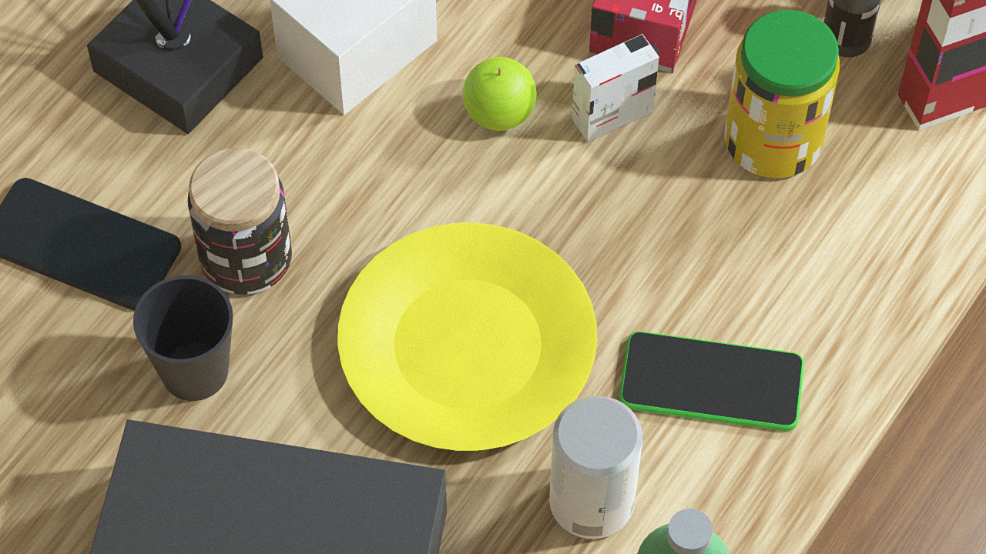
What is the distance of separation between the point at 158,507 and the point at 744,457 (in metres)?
0.46

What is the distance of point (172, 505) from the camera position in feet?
5.99

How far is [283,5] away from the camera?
2.04 metres

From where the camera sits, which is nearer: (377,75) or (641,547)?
(641,547)

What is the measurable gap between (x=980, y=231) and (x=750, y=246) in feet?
0.63

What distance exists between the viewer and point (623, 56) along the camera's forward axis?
79.65 inches

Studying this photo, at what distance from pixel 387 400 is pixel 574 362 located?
0.499 ft

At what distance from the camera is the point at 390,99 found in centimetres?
210.1

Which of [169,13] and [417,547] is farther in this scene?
[169,13]

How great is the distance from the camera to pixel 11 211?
6.677ft

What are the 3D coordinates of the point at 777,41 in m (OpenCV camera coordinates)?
(0.227, -0.189, 1.966)

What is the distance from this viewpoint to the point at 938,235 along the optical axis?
2035 mm

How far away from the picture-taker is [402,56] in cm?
210.1

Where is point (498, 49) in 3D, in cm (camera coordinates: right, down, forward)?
(0.4, -19.7, 212.7)

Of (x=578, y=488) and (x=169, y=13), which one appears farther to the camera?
(x=169, y=13)

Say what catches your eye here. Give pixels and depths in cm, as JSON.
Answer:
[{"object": "jar", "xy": [782, 94], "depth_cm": 195.4}, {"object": "phone", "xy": [712, 381], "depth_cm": 195.8}]

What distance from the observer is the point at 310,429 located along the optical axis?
1.95 metres

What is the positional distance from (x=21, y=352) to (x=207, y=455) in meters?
0.22
